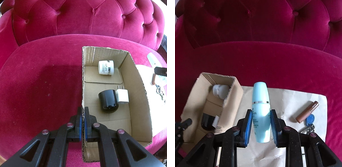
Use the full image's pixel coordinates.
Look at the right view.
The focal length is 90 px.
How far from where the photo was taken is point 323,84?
0.753ft

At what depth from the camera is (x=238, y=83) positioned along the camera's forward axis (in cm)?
20.0

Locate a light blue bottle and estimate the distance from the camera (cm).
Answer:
(261, 104), 11.4 cm

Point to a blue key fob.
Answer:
(310, 119)

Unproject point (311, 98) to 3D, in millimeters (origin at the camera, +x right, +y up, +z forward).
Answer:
(149, -40, 211)

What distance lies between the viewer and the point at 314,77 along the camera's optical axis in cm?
24.8

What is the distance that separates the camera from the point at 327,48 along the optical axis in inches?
12.21

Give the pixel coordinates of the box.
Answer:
(233,104)

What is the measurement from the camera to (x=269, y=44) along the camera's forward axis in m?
0.351

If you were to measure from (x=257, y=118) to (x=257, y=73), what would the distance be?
6.97 inches

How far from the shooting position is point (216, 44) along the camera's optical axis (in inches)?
15.81

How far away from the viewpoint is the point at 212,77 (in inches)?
8.47

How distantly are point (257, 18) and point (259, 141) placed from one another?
400mm

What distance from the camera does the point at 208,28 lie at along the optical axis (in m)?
0.335

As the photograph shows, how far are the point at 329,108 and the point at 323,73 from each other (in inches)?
5.14

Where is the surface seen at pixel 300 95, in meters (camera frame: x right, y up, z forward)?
(0.115, -0.031, 0.219)

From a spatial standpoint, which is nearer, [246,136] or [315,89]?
[246,136]

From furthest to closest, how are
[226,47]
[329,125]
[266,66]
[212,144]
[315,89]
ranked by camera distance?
1. [226,47]
2. [266,66]
3. [315,89]
4. [329,125]
5. [212,144]

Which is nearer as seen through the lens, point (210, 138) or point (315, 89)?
point (210, 138)

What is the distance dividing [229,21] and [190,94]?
34.3 centimetres

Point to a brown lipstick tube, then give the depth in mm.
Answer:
(307, 111), 188 mm
